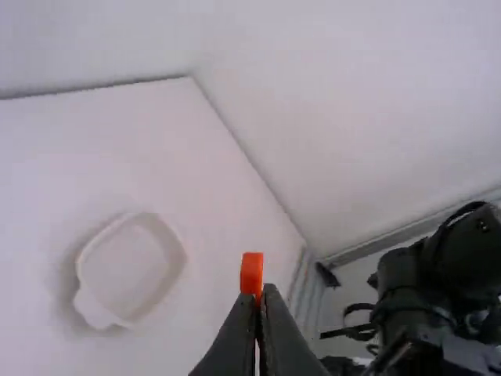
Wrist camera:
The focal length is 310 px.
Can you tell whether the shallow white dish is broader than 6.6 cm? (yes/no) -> Yes
